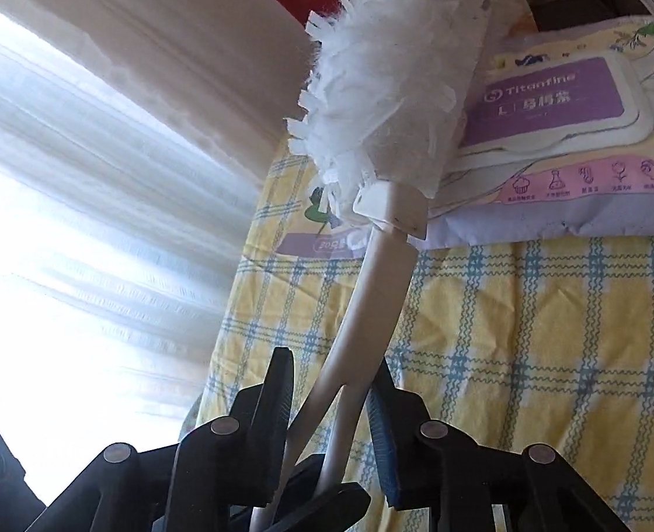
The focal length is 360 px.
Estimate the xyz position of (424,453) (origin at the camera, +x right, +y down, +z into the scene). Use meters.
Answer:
(0.023, 0.044, 0.075)

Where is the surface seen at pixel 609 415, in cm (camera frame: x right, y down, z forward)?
(9.8, 5.2, 8.8)

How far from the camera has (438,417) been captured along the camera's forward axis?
0.132 metres

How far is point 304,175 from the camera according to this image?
0.859ft

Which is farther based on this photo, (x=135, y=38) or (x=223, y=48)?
(x=223, y=48)

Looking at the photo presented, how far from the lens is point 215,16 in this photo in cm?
30.2

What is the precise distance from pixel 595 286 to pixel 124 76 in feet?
1.051

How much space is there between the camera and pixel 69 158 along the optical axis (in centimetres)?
26.4

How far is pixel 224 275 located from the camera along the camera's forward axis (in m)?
0.457

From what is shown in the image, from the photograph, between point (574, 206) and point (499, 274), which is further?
point (499, 274)

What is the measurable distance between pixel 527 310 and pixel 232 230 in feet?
1.118

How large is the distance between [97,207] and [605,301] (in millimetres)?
407

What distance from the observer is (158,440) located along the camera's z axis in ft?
1.503

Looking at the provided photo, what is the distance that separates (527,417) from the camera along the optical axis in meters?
0.109

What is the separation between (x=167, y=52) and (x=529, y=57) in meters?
0.289

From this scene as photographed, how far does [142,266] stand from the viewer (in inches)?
15.04

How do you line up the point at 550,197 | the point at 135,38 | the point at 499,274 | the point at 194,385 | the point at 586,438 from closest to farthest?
1. the point at 586,438
2. the point at 550,197
3. the point at 499,274
4. the point at 135,38
5. the point at 194,385

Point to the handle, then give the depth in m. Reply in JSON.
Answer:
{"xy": [377, 299], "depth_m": 0.109}
